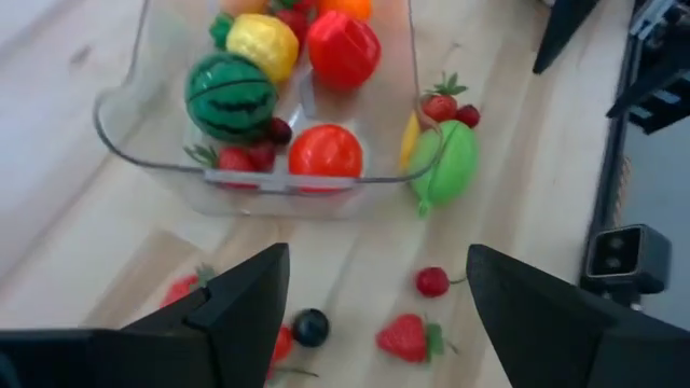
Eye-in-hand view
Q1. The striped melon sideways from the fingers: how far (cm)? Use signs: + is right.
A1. -9

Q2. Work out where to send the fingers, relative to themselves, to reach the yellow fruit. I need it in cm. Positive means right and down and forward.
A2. -7, -7, +18

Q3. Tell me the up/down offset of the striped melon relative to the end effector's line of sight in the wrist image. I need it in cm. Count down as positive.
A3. -4

